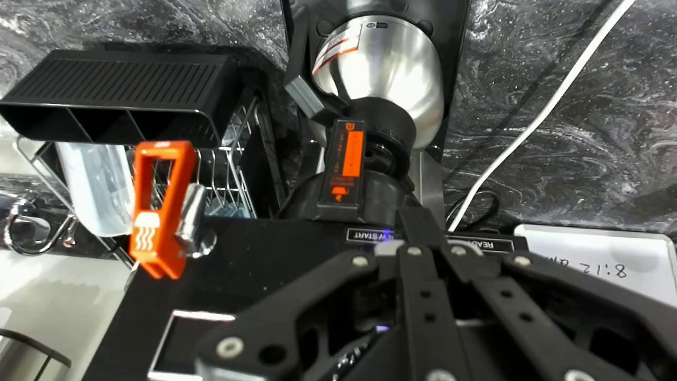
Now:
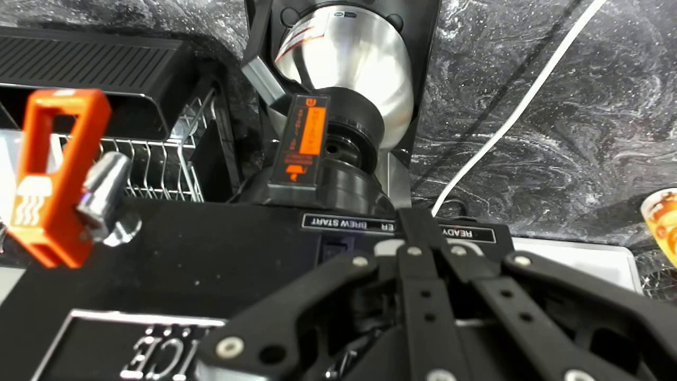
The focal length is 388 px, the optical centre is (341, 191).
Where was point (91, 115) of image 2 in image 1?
[183, 162]
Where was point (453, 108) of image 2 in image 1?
[484, 105]
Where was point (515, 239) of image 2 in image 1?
[549, 228]
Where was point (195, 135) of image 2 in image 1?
[240, 138]
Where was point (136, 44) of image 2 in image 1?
[188, 61]
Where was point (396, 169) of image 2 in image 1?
[428, 164]
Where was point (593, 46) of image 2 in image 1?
[626, 40]
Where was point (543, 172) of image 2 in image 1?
[577, 162]
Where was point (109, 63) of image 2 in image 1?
[166, 81]
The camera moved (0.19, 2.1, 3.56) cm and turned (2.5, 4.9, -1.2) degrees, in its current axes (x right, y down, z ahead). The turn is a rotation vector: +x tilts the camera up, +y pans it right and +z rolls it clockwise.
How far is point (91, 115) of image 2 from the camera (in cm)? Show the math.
In image 1: (183, 162)
Lens distortion: small
With the camera's turn undone = (183, 162) rotated by (-2.5, -4.9, 1.2) degrees = (144, 174)
Parallax in y = 174 - 115 = 59 px
Pixels from centre = 174 - 191 = -17 px
Depth = (focal length · move down - pixels from centre · move ahead) / parallax = (388 · 2.1 - (-17) · 3.56) / 59 = (814.8 - (-60.52)) / 59 = 875.32 / 59 = 14.8 cm
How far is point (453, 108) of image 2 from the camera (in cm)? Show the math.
In image 1: (484, 105)
Lens distortion: small
With the camera's turn undone = (484, 105) rotated by (-2.5, -4.9, 1.2) degrees = (448, 127)
Parallax in y = 127 - 108 = 19 px
Pixels from centre = 127 - 191 = -64 px
Depth = (focal length · move down - pixels from centre · move ahead) / parallax = (388 · 2.1 - (-64) · 3.56) / 19 = (814.8 - (-227.84)) / 19 = 1042.64 / 19 = 54.9 cm
